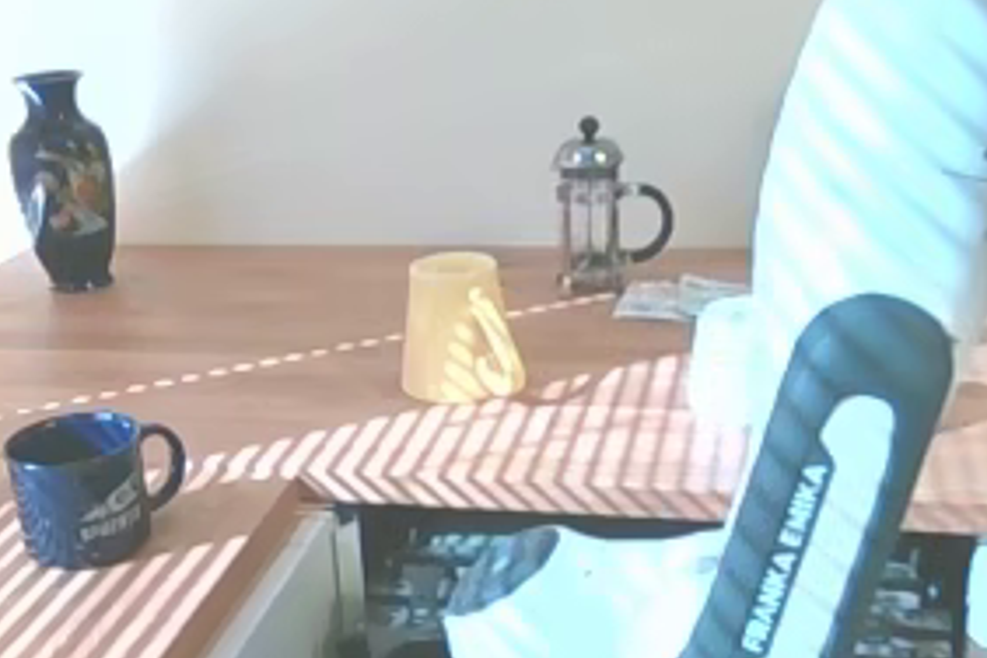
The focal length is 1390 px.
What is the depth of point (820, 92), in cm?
54.8
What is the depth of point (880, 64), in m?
0.526
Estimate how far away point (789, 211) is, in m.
0.565
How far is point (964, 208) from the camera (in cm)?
53.5
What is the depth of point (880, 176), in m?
0.538
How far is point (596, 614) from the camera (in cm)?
67.9
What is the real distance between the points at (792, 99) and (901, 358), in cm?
11.8
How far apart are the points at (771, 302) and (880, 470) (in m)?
0.081
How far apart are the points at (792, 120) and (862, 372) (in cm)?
11.2
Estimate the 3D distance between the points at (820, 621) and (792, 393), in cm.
9.3
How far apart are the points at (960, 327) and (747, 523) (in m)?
0.112
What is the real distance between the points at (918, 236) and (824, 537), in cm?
12.2
